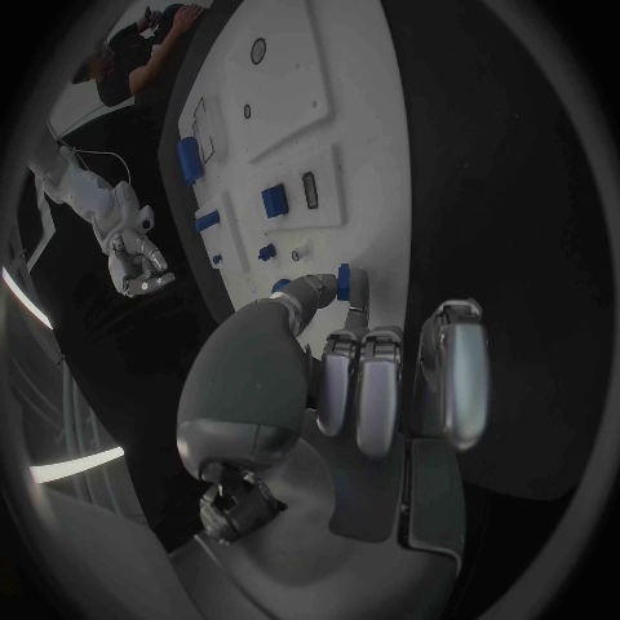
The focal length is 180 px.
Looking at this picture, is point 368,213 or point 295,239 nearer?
point 368,213

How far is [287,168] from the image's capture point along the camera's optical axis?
5.19 inches

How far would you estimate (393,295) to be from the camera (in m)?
0.136

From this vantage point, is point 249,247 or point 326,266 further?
point 249,247

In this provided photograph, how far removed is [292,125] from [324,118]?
3.1 centimetres

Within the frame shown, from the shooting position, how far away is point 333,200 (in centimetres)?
12.2

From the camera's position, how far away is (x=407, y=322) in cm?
14.3

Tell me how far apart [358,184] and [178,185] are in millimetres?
513

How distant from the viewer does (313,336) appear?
23.3cm

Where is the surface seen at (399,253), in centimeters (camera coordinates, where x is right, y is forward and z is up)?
(6.5, 11.7, 3.4)

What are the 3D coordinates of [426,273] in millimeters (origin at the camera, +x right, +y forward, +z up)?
(87, 114, 23)

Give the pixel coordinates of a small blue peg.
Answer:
(345,282)

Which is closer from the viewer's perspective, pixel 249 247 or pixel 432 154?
pixel 432 154

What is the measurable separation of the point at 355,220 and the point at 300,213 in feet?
0.169

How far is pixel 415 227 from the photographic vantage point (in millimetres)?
106

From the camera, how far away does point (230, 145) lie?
0.549 ft

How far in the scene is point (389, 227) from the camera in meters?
0.113

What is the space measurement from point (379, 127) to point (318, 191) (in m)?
0.061
